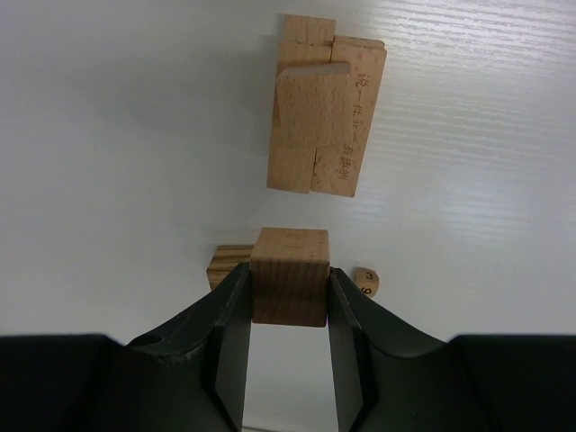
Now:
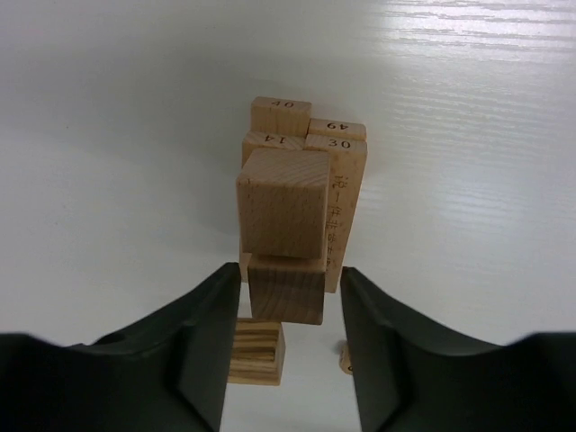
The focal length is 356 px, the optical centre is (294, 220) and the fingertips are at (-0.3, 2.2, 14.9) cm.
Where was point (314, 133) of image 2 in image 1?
[339, 41]
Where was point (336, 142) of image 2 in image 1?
[358, 46]
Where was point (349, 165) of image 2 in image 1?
[371, 62]
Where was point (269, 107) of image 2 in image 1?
[300, 17]
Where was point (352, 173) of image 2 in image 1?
[373, 70]
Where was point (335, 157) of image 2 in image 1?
[358, 55]
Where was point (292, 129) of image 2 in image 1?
[321, 38]
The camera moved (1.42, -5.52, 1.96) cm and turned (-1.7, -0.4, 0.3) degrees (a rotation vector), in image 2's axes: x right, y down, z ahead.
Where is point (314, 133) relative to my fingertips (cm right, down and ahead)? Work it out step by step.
Same point in image 1: (339, 41)
Lens distortion: small
With the camera's turn undone = (339, 41) rotated by (1.7, 0.4, -0.3) degrees = (341, 27)
Parallax in y = 27 - 133 = -106 px
Pixels from centre = 27 - 220 = -193 px
Depth = (focal length × move down - pixels from centre × move ahead) / parallax = (356 × (-5.52) - (-193) × 1.96) / (-106) = (-1965.12 - (-378.28)) / (-106) = -1586.84 / (-106) = 15.0 cm
Right of the camera = (x - centre x) × depth / focal length = (314 - 294) × 15.0 / 356 = 0.8 cm
Down from the camera = (y - centre y) × depth / focal length = (133 - 220) × 15.0 / 356 = -3.7 cm
Offset = (right, down, depth) - fingertips = (0.8, -3.7, 15.0) - (-0.3, 2.2, 14.9) = (1.1, -5.9, 0.1) cm
Would the fingertips close on that exact spot? no
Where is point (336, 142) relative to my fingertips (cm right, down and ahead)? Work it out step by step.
Same point in image 1: (358, 46)
Lens distortion: small
With the camera's turn undone = (358, 46) rotated by (1.7, 0.4, -0.3) degrees = (361, 32)
Parallax in y = 32 - 142 = -110 px
Pixels from centre = 32 - 220 = -188 px
Depth = (focal length × move down - pixels from centre × move ahead) / parallax = (356 × (-5.52) - (-188) × 1.96) / (-110) = (-1965.12 - (-368.48)) / (-110) = -1596.64 / (-110) = 14.5 cm
Right of the camera = (x - centre x) × depth / focal length = (336 - 294) × 14.5 / 356 = 1.7 cm
Down from the camera = (y - centre y) × depth / focal length = (142 - 220) × 14.5 / 356 = -3.2 cm
Offset = (right, down, depth) - fingertips = (1.7, -3.2, 14.5) - (-0.3, 2.2, 14.9) = (2.0, -5.4, -0.4) cm
Would the fingertips close on that exact spot? no
